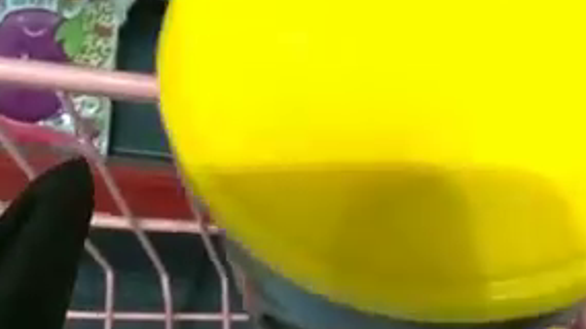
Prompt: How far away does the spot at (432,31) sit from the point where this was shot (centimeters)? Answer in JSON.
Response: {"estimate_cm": 8.7}

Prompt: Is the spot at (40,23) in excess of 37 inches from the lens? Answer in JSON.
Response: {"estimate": false}

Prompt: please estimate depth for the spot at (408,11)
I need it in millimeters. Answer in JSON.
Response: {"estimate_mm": 89}

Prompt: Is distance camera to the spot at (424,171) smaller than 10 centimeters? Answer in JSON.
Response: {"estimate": true}

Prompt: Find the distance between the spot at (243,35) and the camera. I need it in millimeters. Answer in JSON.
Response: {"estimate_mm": 88}

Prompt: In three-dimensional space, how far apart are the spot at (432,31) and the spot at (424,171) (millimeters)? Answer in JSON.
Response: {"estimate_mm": 20}

